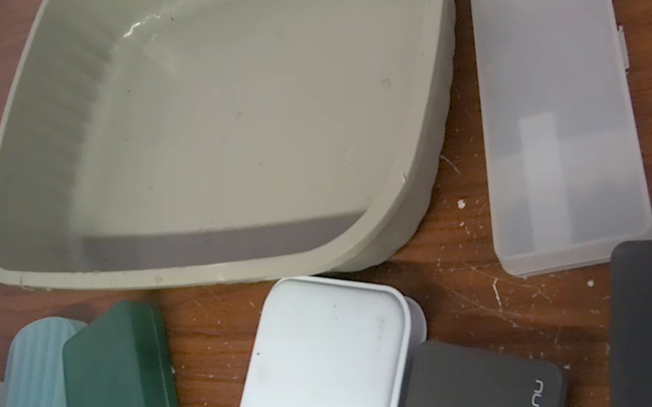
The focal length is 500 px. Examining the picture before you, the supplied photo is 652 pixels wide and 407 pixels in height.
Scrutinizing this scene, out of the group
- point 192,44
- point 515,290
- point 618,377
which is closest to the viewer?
point 618,377

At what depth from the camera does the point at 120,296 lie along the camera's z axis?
0.394 m

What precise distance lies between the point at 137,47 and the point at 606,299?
0.430m

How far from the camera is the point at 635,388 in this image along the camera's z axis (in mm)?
175

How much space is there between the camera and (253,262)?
24.4 centimetres

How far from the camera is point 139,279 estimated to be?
0.922ft

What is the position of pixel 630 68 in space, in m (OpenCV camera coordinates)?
(0.155, -0.063, 0.250)

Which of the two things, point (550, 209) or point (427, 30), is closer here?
point (550, 209)

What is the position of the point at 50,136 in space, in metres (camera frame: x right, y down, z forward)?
(-0.221, -0.046, 0.452)

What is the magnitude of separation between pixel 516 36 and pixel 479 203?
0.080m

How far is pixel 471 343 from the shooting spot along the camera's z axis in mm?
238

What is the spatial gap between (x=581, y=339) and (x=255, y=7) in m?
0.333

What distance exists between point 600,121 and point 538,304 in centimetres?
8.3

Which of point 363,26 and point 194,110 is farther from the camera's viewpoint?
point 194,110

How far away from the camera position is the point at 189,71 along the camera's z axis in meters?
0.440

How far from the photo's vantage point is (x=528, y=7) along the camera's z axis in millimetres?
265

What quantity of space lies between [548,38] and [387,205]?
0.118 meters

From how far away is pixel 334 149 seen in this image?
0.327 metres

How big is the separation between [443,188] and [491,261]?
1.96 inches

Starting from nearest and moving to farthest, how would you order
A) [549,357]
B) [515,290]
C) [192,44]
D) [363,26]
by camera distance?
[549,357]
[515,290]
[363,26]
[192,44]

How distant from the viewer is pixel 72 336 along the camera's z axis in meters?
0.364

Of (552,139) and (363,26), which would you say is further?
(363,26)

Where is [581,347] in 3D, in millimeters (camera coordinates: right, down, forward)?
(118, 62, 212)
